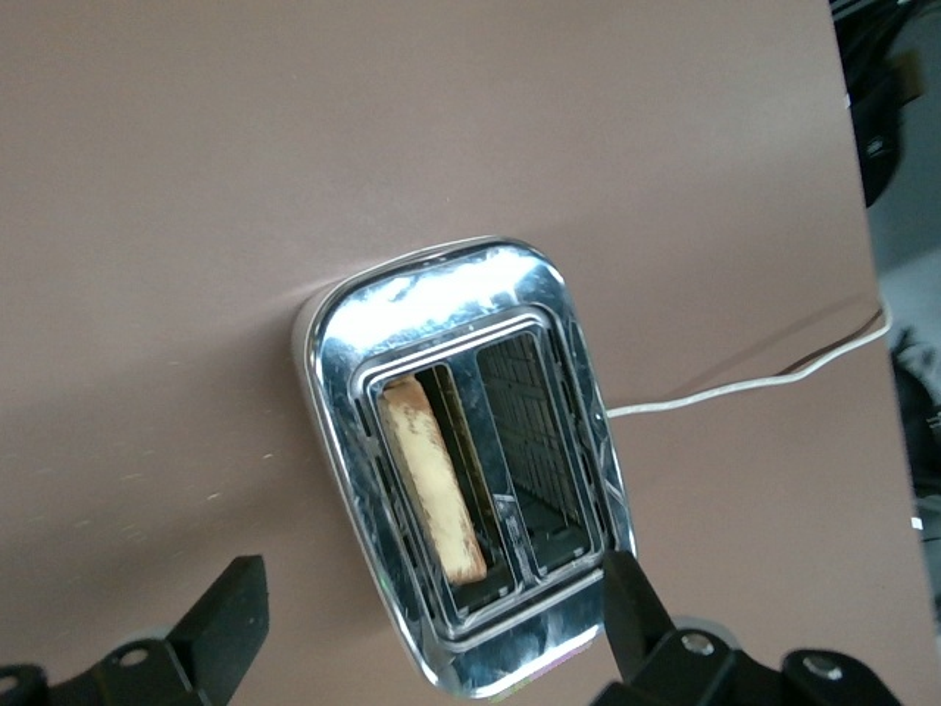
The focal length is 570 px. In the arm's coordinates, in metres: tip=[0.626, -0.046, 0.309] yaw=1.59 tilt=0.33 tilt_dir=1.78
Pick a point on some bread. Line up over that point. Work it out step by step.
Bread: at (413, 433)
Spot straight below the gripper: (368, 459)
Gap right in the picture ~ 0.027 m
Gap up in the picture ~ 0.009 m
Picture right, in the arm's axes = (cos(yaw), sin(yaw)) = (cos(1.59), sin(1.59)) = (-0.019, 1.000)
Picture up, in the arm's axes = (-sin(yaw), cos(yaw)) = (-1.000, -0.019)
Move = gap right * picture right + gap up * picture up = 0.027 * (-0.019, 1.000) + 0.009 * (-1.000, -0.019) = (-0.010, 0.027) m
Target = tip + move = (0.626, -0.046) + (-0.010, 0.027) = (0.616, -0.019) m
Length of the move = sqrt((-0.010)**2 + 0.027**2) = 0.029 m
Lined up before the move (within 0.02 m)? 0.029 >= 0.02, so no
